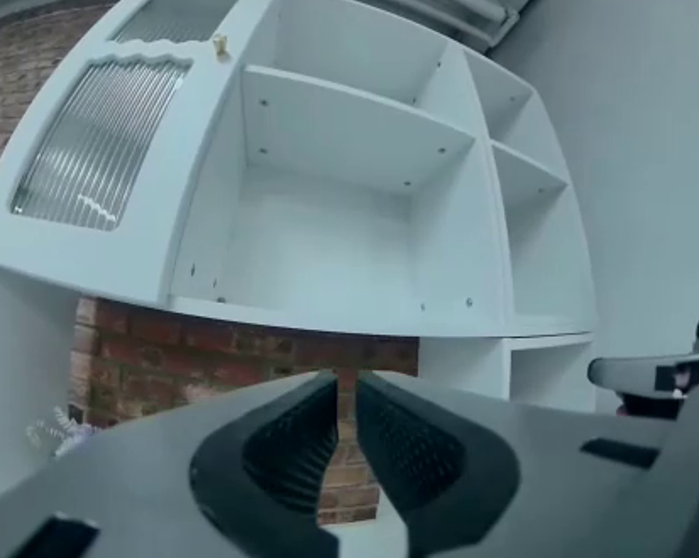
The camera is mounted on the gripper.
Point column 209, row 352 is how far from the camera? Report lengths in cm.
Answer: 49.0 centimeters
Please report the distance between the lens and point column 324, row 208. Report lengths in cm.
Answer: 53.5 centimeters
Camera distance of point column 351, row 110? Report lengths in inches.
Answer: 13.5 inches
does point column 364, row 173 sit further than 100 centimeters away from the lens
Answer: No
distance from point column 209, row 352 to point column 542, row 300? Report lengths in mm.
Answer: 742 millimeters
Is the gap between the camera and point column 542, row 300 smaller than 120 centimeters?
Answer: Yes
